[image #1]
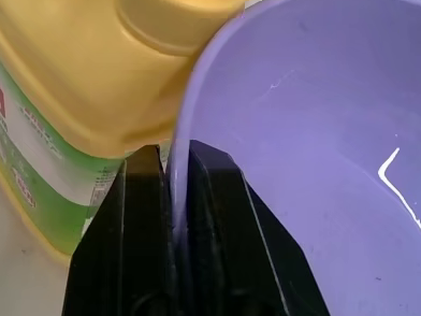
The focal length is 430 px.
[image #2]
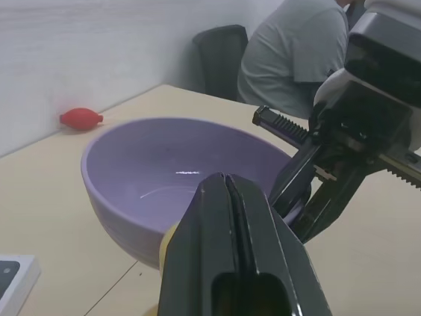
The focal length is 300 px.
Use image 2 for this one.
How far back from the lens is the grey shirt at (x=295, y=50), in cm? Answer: About 91.7 centimetres.
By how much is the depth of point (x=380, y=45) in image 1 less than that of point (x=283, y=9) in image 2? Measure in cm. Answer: 79.7 centimetres.
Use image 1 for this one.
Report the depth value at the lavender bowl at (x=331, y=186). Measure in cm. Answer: About 14.9 centimetres.
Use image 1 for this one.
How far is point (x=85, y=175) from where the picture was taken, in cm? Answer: About 13.2 centimetres.
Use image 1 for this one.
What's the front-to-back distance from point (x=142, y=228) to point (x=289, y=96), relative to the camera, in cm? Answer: About 7.3 centimetres.
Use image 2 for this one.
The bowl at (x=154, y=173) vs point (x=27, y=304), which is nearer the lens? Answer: The bowl at (x=154, y=173).
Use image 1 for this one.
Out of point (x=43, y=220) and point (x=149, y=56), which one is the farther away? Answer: Point (x=43, y=220).
